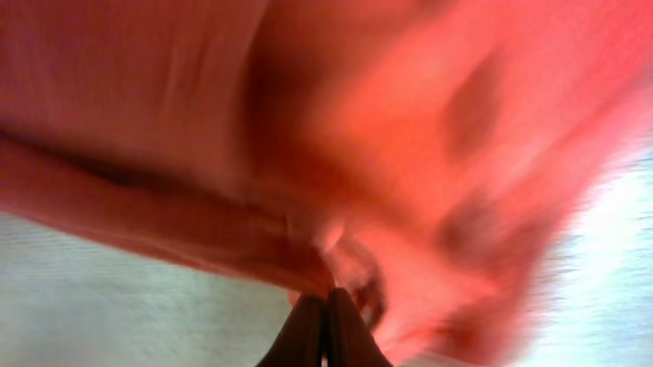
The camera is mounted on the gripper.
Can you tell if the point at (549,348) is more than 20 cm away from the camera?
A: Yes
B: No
B: No

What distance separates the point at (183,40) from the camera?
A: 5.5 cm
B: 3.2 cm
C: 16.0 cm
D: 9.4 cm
D: 9.4 cm

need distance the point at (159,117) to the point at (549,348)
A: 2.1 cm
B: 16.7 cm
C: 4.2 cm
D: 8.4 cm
B: 16.7 cm

